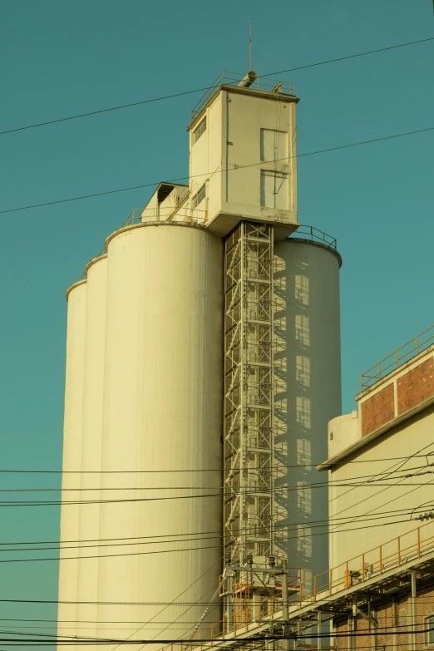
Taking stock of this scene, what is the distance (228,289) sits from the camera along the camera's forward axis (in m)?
63.2

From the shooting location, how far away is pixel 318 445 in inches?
2456

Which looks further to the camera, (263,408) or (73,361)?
(73,361)

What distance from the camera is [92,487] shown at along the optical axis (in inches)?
2539

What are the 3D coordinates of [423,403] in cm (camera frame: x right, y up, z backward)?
(748, -283, -4466)

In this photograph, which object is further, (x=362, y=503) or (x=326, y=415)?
(x=326, y=415)

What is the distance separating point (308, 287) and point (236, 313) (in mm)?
5031

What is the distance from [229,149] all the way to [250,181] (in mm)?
1987

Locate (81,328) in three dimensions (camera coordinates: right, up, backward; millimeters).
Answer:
(-8160, -200, -74062)

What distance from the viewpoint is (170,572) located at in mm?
57562

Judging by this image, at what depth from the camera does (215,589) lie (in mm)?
58375

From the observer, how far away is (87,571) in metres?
65.1

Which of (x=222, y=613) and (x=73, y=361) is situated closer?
(x=222, y=613)

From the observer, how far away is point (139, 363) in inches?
2399

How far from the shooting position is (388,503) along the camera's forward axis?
46812 millimetres

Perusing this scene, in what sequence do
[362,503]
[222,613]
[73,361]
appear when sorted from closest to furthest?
[362,503], [222,613], [73,361]

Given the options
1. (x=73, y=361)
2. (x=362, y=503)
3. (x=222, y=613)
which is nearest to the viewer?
(x=362, y=503)

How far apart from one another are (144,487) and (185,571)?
4.43 metres

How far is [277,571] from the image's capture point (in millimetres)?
43688

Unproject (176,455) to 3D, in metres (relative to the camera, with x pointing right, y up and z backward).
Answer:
(-1.94, -6.23, -59.22)

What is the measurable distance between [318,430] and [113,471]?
10.7 metres

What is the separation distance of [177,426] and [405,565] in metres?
21.0

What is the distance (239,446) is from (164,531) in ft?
18.7
